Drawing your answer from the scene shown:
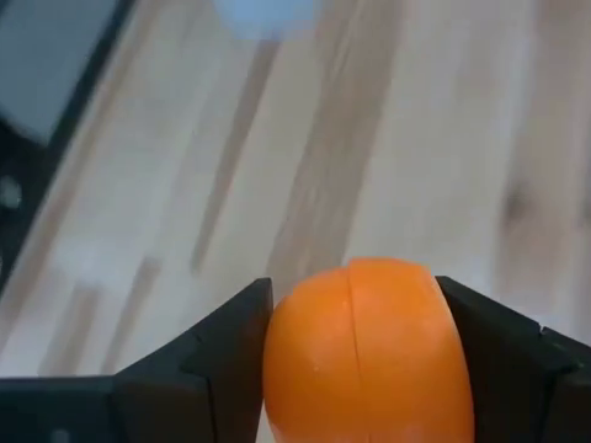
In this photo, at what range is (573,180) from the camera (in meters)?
0.226

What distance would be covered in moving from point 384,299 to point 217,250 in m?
0.192

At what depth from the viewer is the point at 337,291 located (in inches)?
3.31

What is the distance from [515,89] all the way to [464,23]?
0.059m

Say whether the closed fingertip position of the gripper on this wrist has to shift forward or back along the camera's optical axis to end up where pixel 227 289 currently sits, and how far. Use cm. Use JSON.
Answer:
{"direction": "forward", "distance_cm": 14.4}

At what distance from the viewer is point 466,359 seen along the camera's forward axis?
0.083 meters

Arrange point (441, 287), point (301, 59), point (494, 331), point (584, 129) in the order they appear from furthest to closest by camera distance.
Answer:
point (301, 59), point (584, 129), point (441, 287), point (494, 331)

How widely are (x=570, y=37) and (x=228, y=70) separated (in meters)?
0.231

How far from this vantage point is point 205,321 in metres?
0.079

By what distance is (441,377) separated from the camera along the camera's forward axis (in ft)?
0.245

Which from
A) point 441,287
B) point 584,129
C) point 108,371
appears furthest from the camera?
point 108,371

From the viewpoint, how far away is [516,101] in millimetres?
245

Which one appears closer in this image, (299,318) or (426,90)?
(299,318)

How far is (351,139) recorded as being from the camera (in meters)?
0.261

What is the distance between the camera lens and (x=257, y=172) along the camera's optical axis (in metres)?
0.269

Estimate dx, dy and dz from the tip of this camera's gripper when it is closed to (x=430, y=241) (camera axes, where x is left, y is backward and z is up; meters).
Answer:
(-0.064, -0.126, 0.007)

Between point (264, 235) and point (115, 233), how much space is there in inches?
4.16

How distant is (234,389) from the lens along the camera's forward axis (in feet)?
0.242

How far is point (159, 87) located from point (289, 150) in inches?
4.59

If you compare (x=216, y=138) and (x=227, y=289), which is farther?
(x=216, y=138)

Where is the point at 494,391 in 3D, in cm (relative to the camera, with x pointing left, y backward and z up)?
(-3.8, -7.3, -3.2)

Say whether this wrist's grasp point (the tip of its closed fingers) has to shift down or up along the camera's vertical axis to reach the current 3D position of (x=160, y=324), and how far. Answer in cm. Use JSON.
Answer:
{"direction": "down", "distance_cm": 4.5}

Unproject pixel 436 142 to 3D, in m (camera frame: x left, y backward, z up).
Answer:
(-0.089, -0.249, 0.050)

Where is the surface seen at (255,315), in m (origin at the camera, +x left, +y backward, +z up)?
(0.008, -0.086, -0.020)

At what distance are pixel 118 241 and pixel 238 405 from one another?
0.753 ft

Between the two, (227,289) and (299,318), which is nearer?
(299,318)

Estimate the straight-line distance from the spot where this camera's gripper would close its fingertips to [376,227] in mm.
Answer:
140
